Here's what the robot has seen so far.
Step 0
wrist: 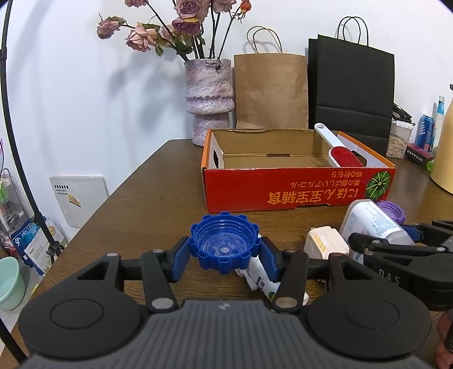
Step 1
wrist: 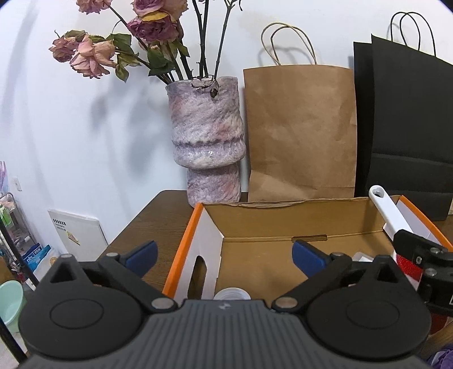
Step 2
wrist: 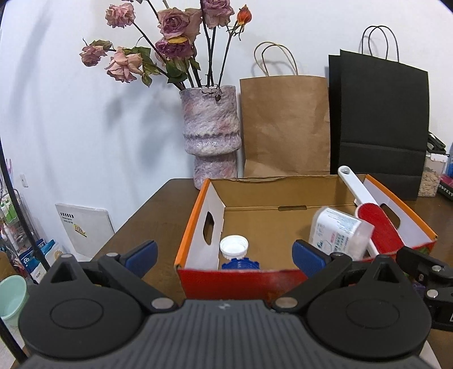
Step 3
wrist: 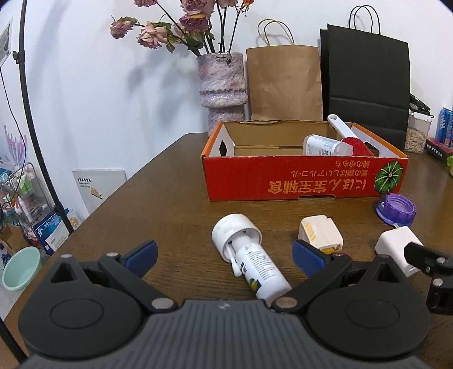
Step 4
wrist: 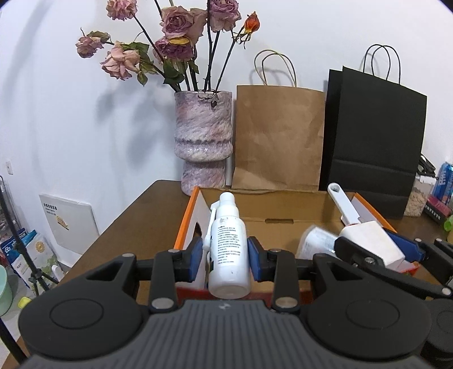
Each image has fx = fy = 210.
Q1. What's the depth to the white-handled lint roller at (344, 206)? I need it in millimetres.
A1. Somewhere near 334 mm.

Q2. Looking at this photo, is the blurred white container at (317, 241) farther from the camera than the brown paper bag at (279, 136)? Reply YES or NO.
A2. NO

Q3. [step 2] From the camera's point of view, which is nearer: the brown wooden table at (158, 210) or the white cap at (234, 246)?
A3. The white cap is nearer the lens.

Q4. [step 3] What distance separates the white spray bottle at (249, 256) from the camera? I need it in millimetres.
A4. 180 mm or so.

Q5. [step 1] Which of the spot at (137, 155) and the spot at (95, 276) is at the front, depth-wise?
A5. The spot at (95, 276), I think.

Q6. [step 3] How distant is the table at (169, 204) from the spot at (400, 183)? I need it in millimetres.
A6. That's roughly 382 mm.

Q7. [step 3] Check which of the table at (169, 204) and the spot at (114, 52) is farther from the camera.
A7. The farther one is the spot at (114, 52).

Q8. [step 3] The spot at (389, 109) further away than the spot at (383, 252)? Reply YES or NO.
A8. YES

